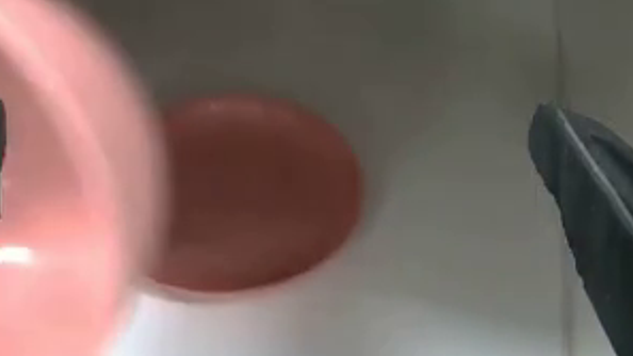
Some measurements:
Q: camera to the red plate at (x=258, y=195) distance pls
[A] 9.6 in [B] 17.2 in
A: [B]
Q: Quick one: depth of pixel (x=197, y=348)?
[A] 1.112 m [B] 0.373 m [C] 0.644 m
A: [B]
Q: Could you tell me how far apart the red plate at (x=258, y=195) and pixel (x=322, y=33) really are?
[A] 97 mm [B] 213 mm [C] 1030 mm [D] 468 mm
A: [B]
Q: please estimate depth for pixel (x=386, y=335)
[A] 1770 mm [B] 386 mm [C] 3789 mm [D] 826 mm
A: [B]
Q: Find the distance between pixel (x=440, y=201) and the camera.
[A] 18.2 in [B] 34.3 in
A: [A]
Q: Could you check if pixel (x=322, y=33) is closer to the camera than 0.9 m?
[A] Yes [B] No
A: [A]
